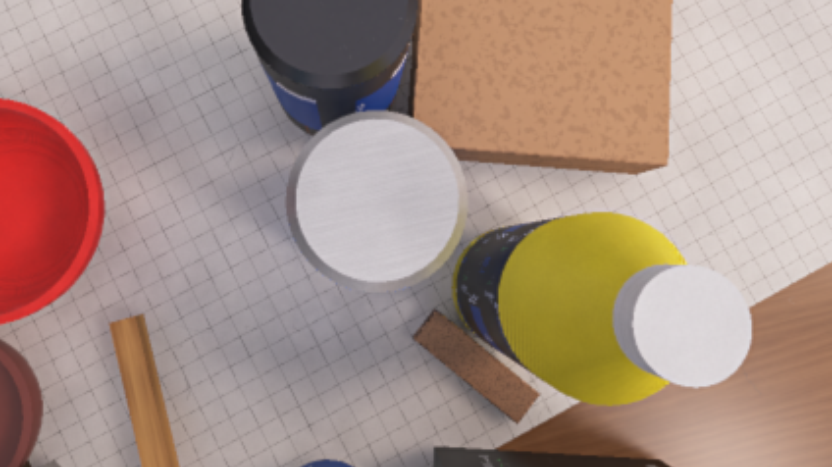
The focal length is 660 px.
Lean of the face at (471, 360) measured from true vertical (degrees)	90
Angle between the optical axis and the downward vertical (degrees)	6
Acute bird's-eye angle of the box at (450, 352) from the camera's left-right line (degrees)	39
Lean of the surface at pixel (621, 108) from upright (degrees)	90
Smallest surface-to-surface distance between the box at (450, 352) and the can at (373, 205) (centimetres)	3
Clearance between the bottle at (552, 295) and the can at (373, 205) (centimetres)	2
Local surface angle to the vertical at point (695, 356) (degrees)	90
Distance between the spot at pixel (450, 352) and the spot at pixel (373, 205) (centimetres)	14
